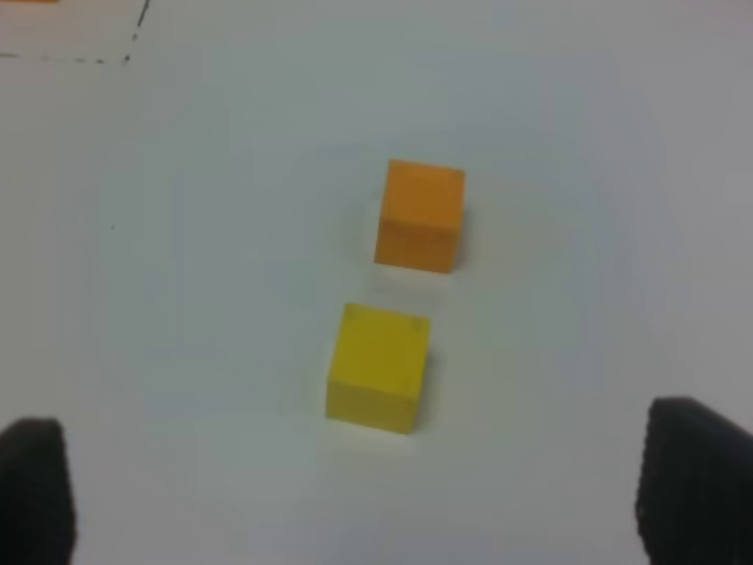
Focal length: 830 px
Q: Please identify which of the yellow cube at (377, 366) and the orange cube at (422, 214) is closest to the gripper fingertips.
Options: the yellow cube | the orange cube
A: the yellow cube
